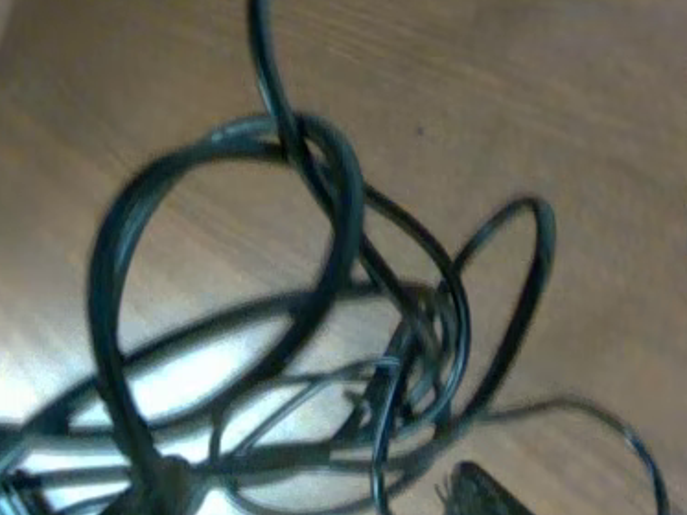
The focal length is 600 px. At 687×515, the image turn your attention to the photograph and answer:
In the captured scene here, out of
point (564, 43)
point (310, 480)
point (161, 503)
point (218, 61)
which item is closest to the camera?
point (161, 503)

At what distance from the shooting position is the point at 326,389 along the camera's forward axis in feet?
1.317

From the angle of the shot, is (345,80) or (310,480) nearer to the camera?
(310,480)

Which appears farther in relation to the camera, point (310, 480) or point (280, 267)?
point (280, 267)

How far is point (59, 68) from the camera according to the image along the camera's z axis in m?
0.650

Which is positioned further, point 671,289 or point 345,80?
point 345,80

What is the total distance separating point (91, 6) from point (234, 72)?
0.252 metres

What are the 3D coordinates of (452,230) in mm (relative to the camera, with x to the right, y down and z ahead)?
(66, -16, 370)

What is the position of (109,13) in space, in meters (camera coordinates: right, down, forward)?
(-0.241, -0.252, 0.610)

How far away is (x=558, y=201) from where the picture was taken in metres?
0.338

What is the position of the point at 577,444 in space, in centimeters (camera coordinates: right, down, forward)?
(12.3, 9.8, 31.6)

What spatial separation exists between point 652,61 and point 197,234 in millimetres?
344

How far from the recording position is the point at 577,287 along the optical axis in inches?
12.83

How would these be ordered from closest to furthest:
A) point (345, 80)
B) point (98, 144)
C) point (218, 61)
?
point (345, 80), point (218, 61), point (98, 144)

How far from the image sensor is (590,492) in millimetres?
309

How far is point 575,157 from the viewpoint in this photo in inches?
13.23

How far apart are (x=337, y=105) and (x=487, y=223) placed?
146 millimetres

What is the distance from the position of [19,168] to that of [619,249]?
63.4 centimetres

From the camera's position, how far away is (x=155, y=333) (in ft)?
1.665

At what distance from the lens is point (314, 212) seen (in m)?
0.431

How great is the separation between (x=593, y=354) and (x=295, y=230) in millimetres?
218

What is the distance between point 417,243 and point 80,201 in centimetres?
38.4

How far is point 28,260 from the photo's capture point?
2.085 feet
